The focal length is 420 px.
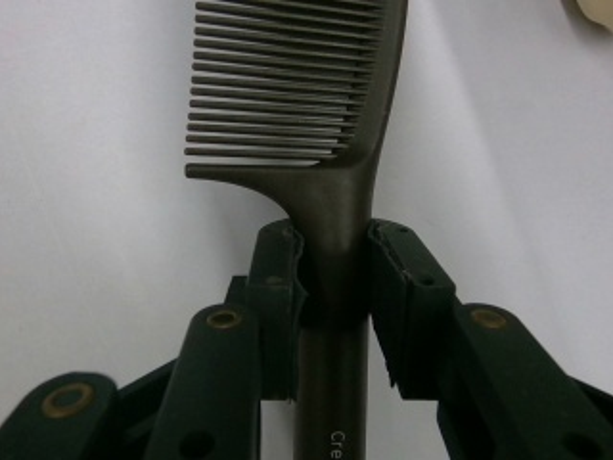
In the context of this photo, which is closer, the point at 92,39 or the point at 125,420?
the point at 125,420

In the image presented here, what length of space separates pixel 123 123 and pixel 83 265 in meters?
0.043

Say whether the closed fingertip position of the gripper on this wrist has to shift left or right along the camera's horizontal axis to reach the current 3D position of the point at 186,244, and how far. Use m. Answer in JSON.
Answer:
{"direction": "left", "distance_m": 0.042}

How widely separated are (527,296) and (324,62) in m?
0.106

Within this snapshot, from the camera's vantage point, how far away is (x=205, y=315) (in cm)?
7.0

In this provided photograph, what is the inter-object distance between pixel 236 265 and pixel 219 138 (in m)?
0.043

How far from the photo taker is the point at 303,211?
0.318ft

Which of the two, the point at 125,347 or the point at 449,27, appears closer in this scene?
the point at 125,347

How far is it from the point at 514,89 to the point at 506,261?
0.197 feet

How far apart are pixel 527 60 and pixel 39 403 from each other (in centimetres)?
16.8

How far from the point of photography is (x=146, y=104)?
0.122 m

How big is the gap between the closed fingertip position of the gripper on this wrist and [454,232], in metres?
0.052

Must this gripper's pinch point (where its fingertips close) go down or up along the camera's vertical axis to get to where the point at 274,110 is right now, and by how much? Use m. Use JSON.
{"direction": "up", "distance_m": 0.035}

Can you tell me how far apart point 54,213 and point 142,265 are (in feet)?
0.094

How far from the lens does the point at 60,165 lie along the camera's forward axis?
11.8cm

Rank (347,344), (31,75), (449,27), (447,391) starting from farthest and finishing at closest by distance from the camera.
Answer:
(449,27) → (31,75) → (347,344) → (447,391)

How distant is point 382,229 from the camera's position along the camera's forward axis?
0.320ft

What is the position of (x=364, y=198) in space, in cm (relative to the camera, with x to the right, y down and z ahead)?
(1.4, -0.7, 9.9)

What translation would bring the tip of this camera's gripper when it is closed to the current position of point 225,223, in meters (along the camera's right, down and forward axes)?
(-0.031, -0.008, 0.014)

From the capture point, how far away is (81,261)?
118 mm

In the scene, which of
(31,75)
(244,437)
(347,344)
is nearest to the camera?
(244,437)

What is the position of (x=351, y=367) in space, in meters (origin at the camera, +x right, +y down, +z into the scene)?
(0.010, 0.032, 0.096)

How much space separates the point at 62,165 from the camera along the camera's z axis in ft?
0.386

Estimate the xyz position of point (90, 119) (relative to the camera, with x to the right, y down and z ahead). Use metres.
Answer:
(-0.063, -0.032, 0.119)

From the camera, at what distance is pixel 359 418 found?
3.83 inches

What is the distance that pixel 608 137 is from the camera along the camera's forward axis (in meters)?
0.153

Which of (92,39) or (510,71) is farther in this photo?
(510,71)
